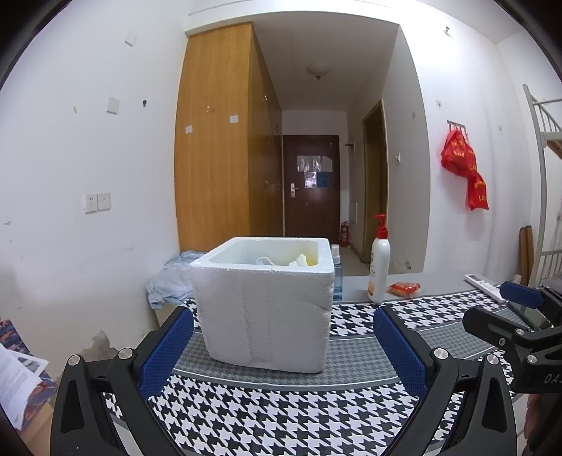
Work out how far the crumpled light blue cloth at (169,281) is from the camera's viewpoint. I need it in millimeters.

1159 mm

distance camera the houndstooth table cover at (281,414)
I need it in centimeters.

20.0 cm

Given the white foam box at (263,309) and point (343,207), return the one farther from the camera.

point (343,207)

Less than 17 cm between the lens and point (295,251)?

no

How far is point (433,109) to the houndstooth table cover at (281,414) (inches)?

71.3 in

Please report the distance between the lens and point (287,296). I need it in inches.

9.5 in

